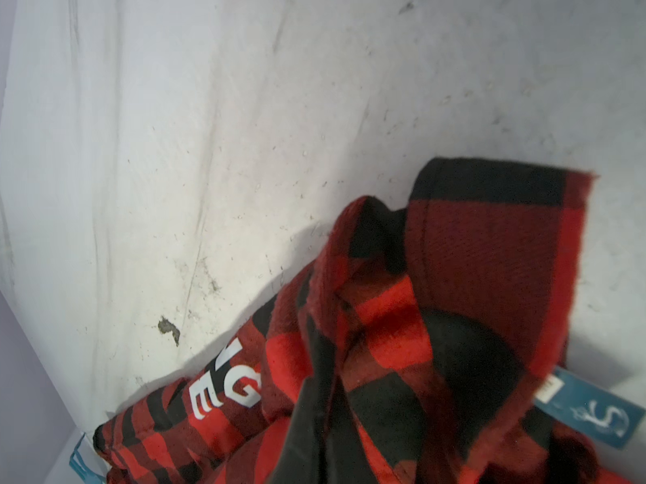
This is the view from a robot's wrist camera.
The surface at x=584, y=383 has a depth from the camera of 91 mm.
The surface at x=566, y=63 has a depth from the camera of 82 mm.
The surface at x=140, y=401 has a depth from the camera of 291 mm.
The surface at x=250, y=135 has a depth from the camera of 144 mm.
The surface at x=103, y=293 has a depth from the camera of 291 mm.
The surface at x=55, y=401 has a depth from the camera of 544 mm.
